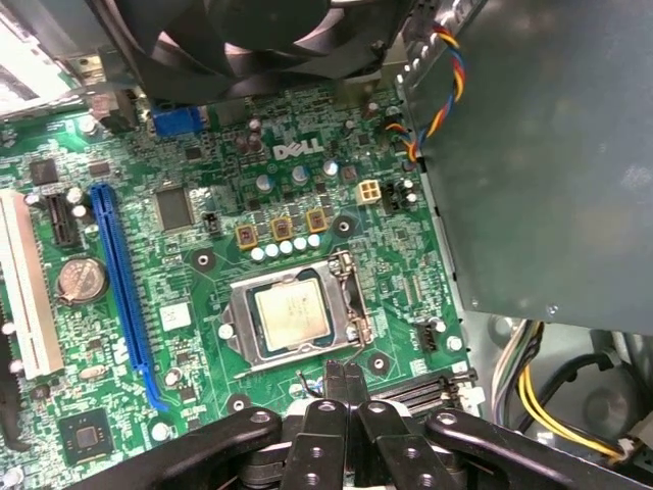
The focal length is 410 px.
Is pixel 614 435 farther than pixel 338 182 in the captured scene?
Yes

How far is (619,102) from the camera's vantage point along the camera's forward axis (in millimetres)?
111

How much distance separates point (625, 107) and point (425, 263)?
0.125 metres

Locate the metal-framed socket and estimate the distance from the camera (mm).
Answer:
(240, 337), 203 mm

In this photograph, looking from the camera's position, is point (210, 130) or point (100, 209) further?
point (210, 130)

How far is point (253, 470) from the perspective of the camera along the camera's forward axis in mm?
98

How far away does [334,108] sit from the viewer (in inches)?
8.75

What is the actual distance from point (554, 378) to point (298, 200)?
0.606ft

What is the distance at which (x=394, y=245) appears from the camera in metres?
0.221

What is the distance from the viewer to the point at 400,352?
0.217m

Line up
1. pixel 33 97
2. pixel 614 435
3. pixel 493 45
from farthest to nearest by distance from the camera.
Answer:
pixel 614 435 > pixel 33 97 > pixel 493 45

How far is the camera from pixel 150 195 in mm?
205

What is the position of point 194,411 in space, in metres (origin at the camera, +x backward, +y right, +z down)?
(-0.200, -0.065, 0.079)

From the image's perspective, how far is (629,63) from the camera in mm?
106

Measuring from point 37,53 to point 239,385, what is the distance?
16.8 centimetres

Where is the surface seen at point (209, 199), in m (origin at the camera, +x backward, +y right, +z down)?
(-0.209, -0.059, -0.027)

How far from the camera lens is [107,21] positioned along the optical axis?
0.343 feet

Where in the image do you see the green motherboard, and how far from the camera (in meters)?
(204, 264), 0.206 meters

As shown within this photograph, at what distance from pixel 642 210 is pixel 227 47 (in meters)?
0.147

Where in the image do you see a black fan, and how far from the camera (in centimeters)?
(244,41), 12.8 centimeters

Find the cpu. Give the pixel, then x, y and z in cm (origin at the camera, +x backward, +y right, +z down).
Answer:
[291,309], at (-20.4, -1.7, 2.9)
